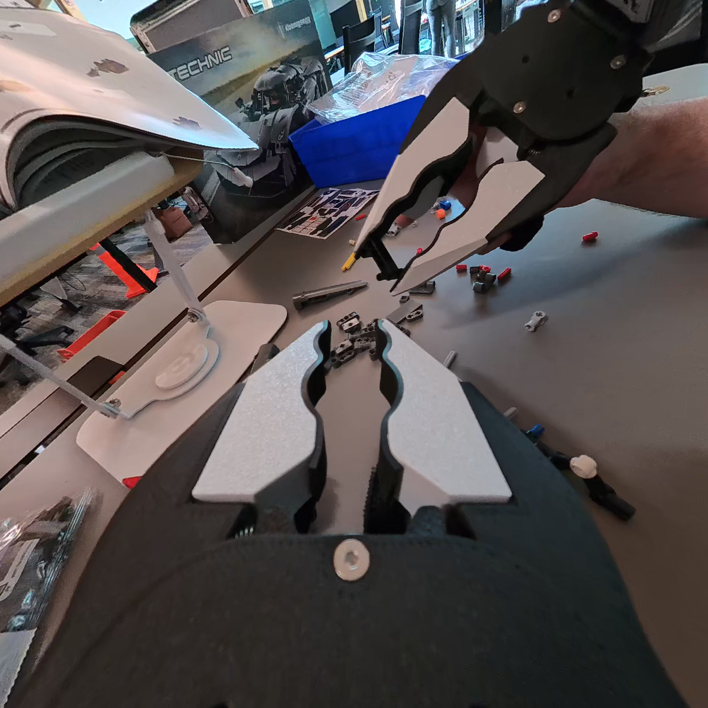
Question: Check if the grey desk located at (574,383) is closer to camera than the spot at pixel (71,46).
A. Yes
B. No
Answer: A

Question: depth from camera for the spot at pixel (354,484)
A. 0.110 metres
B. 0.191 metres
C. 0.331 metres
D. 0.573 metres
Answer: B

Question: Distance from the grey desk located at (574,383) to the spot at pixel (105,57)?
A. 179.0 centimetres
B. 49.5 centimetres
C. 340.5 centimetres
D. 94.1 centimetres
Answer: B

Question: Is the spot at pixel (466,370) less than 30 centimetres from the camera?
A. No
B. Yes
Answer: B

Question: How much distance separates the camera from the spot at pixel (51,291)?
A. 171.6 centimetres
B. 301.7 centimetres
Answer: B

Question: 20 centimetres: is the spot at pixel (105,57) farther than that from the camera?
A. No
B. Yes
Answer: B

